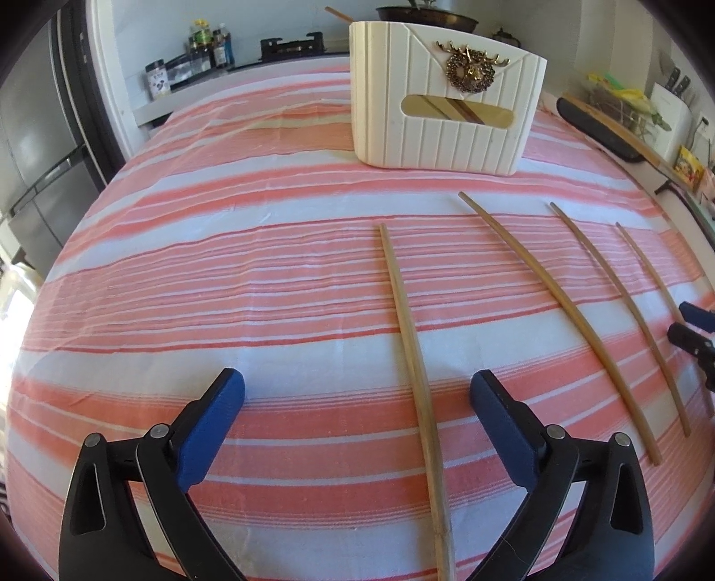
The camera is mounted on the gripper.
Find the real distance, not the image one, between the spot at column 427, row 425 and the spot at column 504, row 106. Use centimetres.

around 22.9 centimetres

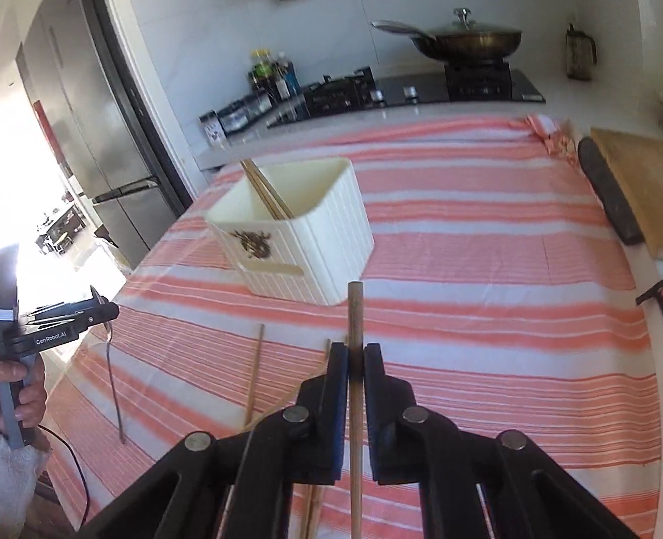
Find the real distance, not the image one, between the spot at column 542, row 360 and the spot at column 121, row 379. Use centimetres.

around 53.9 centimetres

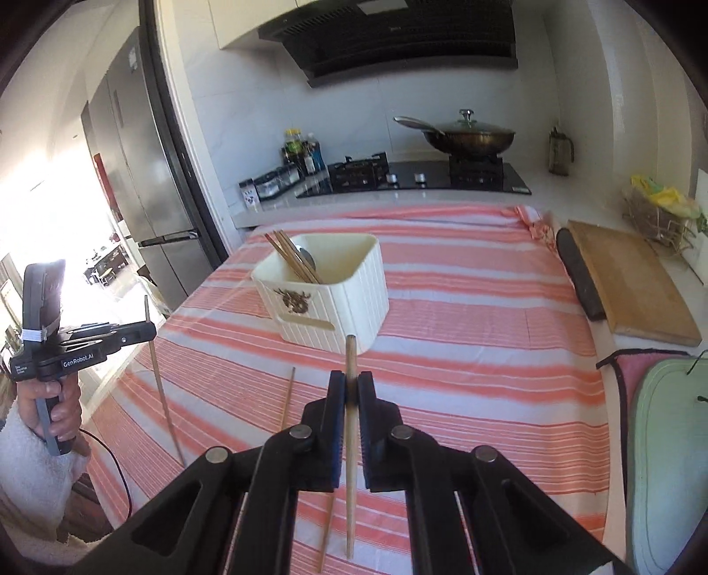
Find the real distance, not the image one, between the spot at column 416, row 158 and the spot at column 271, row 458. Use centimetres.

around 126.8 centimetres

